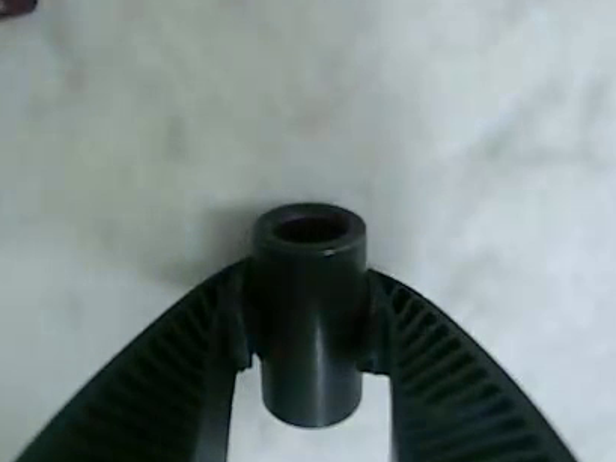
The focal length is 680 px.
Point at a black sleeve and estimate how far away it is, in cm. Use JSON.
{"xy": [311, 334], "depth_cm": 12.0}
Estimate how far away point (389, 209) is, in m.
0.131
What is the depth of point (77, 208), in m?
0.129
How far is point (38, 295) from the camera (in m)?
0.137
